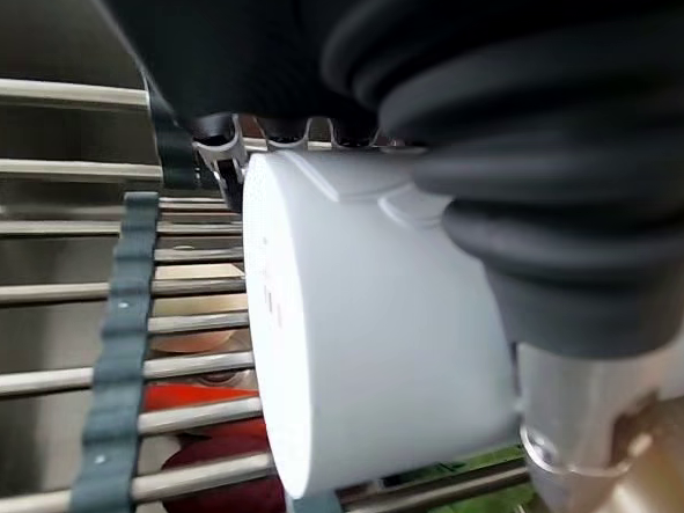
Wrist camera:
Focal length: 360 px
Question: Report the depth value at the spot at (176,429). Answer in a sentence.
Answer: The depth is 111 millimeters.

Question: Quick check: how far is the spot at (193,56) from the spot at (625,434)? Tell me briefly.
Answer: Looks like 104 millimeters.

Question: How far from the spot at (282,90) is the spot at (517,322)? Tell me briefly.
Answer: About 66 millimeters.

